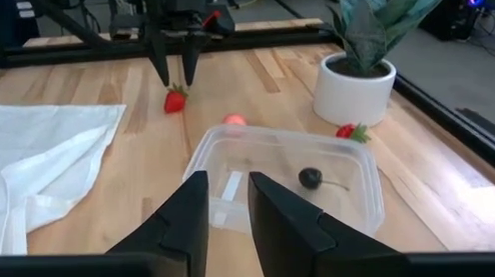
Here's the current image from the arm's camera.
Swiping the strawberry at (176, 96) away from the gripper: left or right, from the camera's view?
left
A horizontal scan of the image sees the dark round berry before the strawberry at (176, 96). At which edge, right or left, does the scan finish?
left
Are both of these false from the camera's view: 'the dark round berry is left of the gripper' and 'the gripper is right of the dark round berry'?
yes
